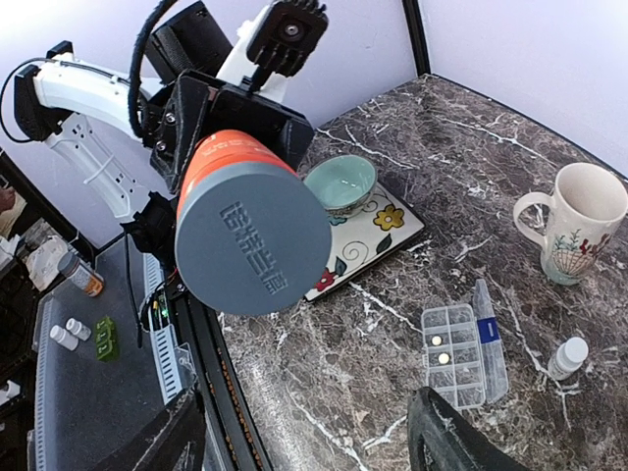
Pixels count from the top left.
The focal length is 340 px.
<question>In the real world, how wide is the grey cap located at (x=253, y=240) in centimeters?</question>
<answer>4.9 centimeters</answer>
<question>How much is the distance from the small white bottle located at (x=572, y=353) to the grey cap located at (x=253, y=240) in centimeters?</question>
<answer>34.3 centimeters</answer>
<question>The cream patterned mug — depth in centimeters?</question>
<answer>30.6 centimeters</answer>
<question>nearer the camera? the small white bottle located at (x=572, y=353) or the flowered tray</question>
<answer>The small white bottle</answer>
